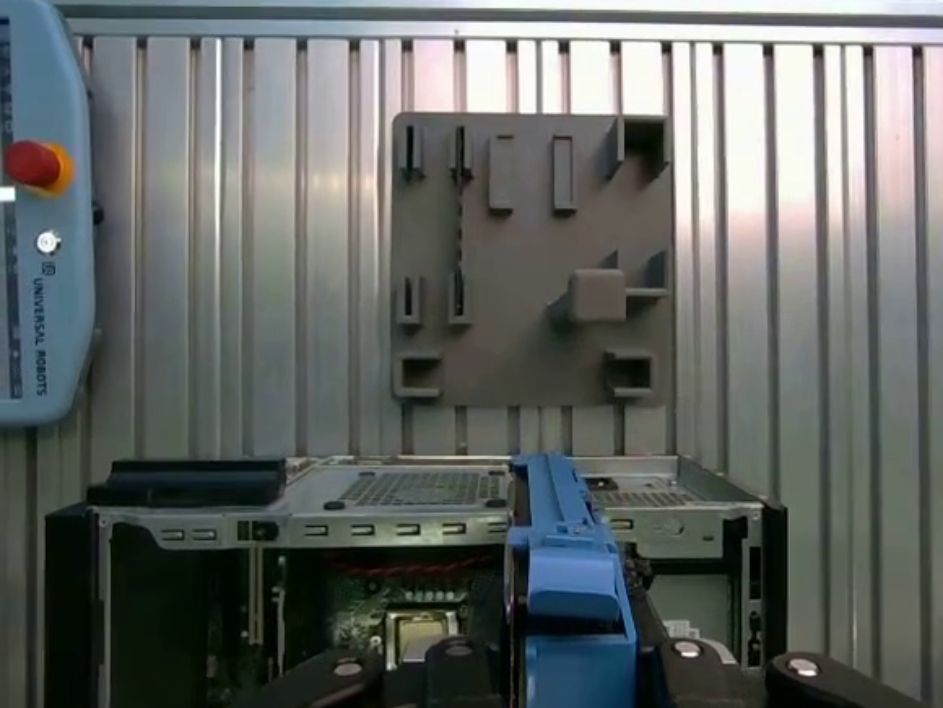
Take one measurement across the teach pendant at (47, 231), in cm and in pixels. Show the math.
Real size ≈ 28.7 cm
Edge pixels: (47, 2), (47, 423)
Size in the image = 423 - 2 = 421 px
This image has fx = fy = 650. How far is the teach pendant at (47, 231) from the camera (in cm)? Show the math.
Distance from the camera = focal length × real size / size in the image = 650 × 28.7 / 421 = 44.3 cm
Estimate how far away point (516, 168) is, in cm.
47.2
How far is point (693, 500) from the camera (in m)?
0.348
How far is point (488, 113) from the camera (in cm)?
47.5
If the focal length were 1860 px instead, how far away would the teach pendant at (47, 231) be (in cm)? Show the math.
Distance from the camera = focal length × real size / size in the image = 1860 × 28.7 / 421 = 126.8 cm
